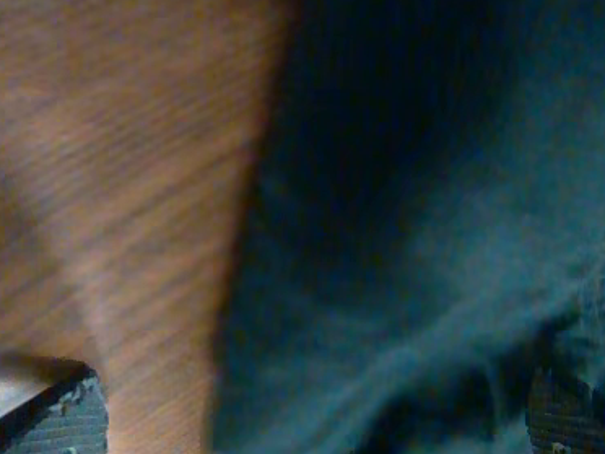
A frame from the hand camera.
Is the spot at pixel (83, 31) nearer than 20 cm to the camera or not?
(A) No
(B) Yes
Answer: (B)
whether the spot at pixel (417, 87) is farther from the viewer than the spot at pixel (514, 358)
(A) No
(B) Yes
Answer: (A)
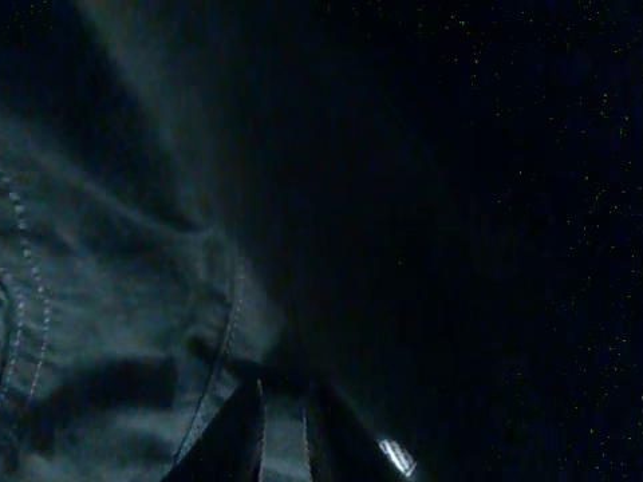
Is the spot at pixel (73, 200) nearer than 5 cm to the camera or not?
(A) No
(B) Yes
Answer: (A)
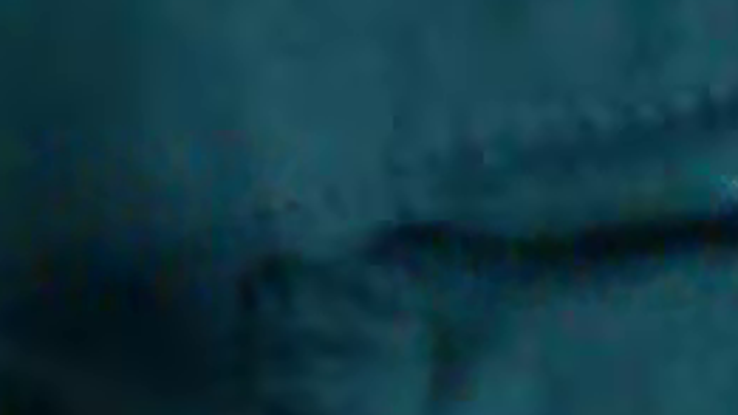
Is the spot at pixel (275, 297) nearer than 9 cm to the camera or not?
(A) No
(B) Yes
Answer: (A)
